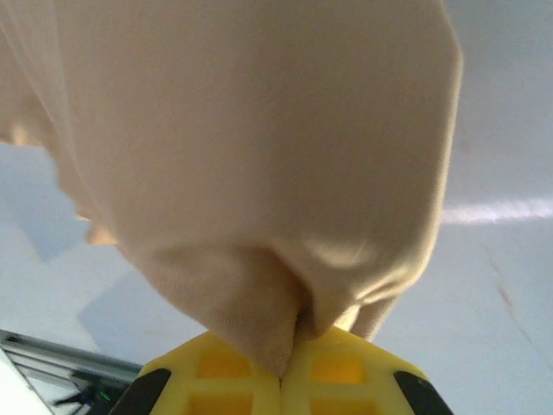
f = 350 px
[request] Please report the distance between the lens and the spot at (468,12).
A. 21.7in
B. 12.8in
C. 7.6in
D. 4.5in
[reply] D.
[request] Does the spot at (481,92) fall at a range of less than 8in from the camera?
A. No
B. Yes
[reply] B.
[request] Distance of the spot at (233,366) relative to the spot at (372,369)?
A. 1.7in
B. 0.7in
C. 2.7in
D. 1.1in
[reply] D.
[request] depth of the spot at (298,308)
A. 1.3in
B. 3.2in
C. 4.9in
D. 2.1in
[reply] B.
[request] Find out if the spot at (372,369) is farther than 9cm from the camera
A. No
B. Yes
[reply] A.
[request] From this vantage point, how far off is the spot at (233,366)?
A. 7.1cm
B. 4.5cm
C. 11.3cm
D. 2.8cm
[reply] A.
